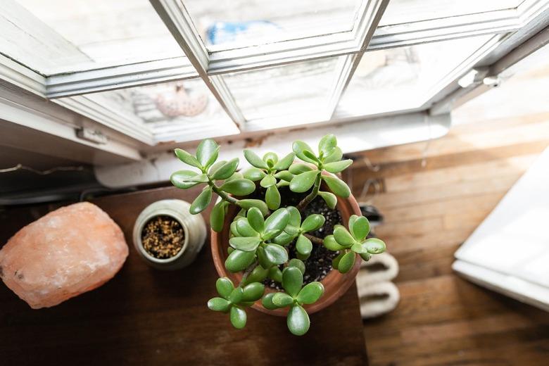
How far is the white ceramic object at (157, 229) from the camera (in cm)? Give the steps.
Opposite edges: (132, 234), (207, 234)
True size ≈ 16.7 cm
Apparent size = 207 - 132 = 75 px
Focal length ≈ 350 px
Depth = focal length × true size / apparent size = 350 × 16.7 / 75 = 77.9 cm
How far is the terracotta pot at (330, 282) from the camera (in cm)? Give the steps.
Opposite edges: (212, 259), (362, 260)
True size ≈ 30.1 cm
Apparent size = √((362 - 212)² + (260 - 259)²) = 150 px
Depth = focal length × true size / apparent size = 350 × 30.1 / 150 = 70.2 cm
